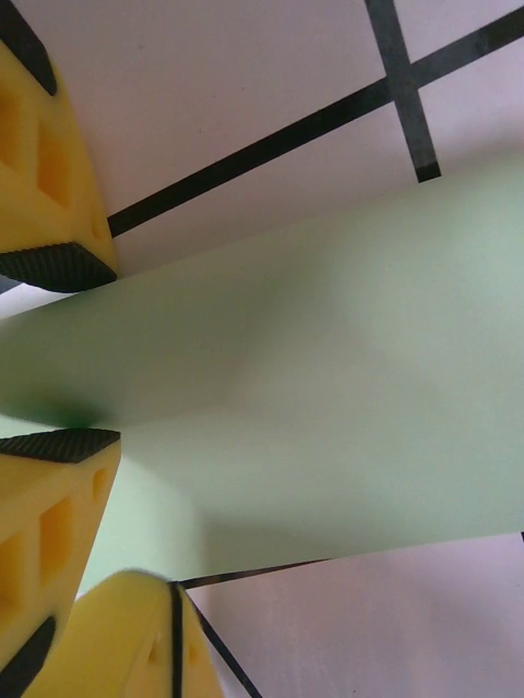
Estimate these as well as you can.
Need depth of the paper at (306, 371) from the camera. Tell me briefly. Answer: Around 3.6 in.
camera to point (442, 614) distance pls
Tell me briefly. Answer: 4.8 in or so.
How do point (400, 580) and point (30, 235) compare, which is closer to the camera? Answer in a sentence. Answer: It looks like point (30, 235) is nearer.
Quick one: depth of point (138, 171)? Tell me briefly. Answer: 3.2 in or so.
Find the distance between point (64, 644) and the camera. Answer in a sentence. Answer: It's roughly 3.3 in from the lens.
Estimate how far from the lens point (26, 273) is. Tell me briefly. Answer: Estimated at 3.5 in.
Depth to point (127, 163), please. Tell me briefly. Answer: Maybe 3.2 in.
